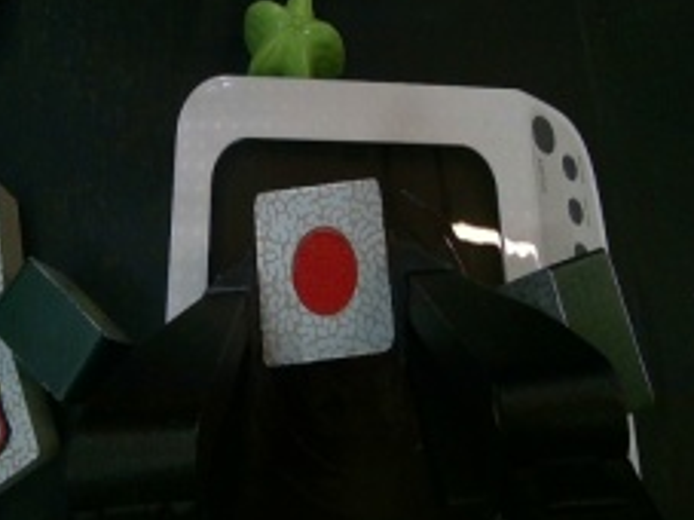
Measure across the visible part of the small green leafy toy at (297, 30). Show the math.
Physical size ≈ 4.0 cm
Opposite edges: (246, 30), (334, 30)
Apparent size = 334 - 246 = 88 px
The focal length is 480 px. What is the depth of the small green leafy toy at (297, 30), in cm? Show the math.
Distance from the camera = focal length × physical size / apparent size = 480 × 4.0 / 88 = 21.8 cm
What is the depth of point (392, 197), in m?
0.191
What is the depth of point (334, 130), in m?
0.191
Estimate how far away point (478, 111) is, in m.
0.196
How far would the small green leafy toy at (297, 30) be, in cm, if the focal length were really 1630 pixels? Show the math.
Distance from the camera = focal length × physical size / apparent size = 1630 × 4.0 / 88 = 74.1 cm
